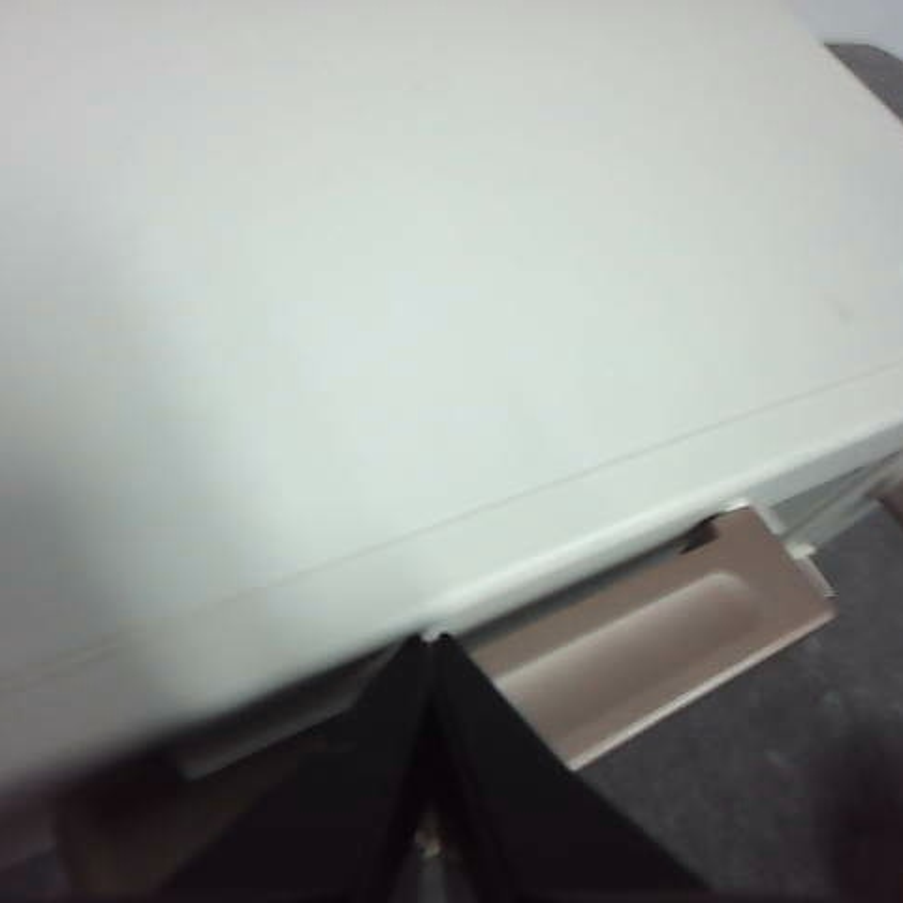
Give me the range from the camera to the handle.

I'd say 0.149 meters.

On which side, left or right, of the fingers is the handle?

Right!

